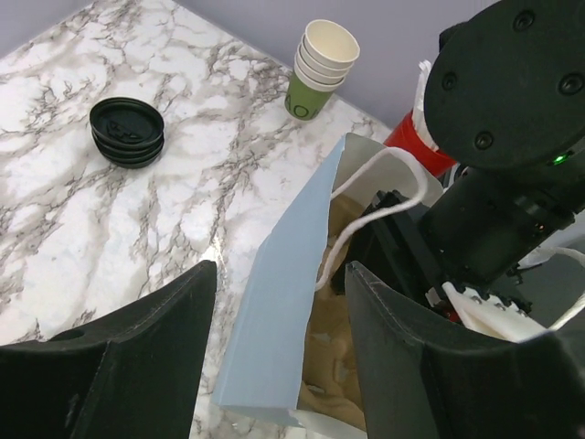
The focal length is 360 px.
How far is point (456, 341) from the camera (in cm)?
6.7
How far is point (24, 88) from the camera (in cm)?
51.3
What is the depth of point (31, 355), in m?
0.045
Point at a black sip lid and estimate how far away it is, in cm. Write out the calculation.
Location: (126, 125)
Edge pixels: (127, 98), (127, 167)
Size in the image = 167 − 98 = 69 px
Physical size ≈ 10.0 cm
Depth = focal length × physical size ÷ size in the image = 360 × 10.0 ÷ 69 = 52.2 cm
